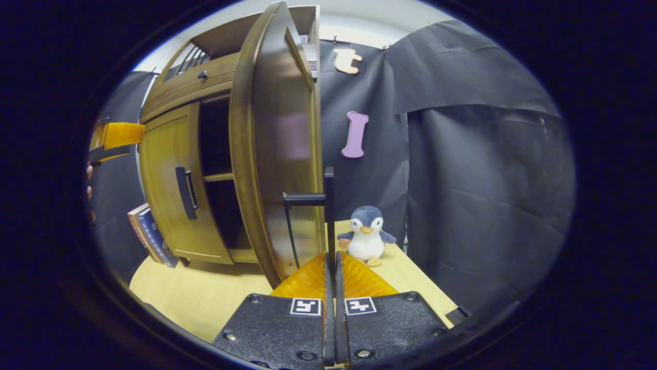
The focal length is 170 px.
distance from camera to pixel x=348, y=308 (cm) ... 6.2
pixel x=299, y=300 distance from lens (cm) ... 6.7
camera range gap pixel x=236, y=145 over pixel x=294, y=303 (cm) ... 2.0
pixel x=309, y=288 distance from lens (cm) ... 8.6
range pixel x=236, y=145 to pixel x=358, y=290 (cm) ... 12.4
